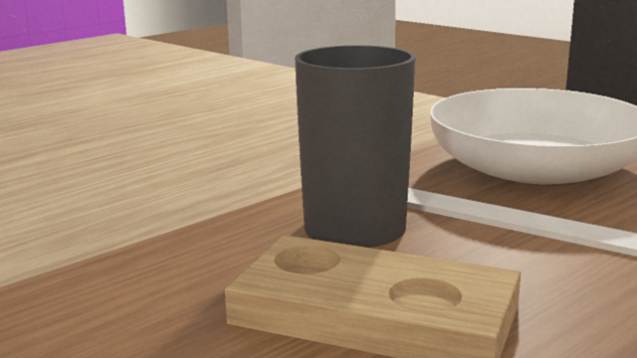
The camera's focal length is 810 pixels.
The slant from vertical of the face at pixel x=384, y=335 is 0°.
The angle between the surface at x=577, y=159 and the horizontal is 78°.
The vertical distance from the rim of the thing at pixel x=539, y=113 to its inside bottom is 1 in.
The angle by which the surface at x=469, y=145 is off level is 81°.
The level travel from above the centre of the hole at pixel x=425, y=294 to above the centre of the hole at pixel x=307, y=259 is 2 in.
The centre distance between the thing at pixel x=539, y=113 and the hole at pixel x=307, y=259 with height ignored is 8 in.
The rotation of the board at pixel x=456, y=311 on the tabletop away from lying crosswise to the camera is 22°.
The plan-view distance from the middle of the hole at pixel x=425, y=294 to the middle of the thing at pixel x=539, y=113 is 8 in.
